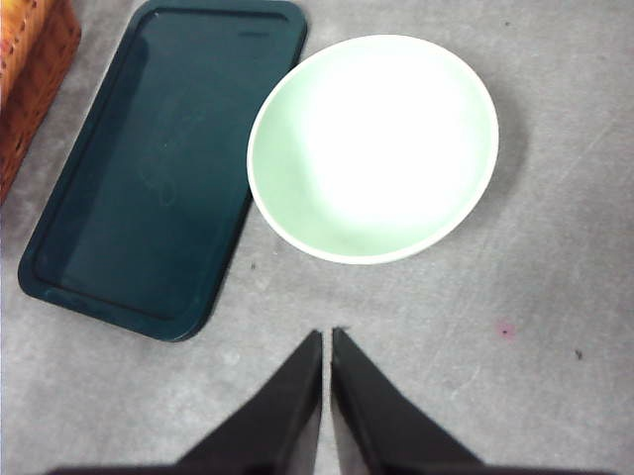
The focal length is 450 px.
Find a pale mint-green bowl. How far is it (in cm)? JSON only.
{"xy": [372, 142], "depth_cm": 30.9}
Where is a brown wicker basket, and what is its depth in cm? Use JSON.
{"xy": [38, 51], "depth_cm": 35.7}
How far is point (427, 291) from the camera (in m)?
0.27
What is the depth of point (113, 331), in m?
0.31
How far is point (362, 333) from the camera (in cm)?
26.9
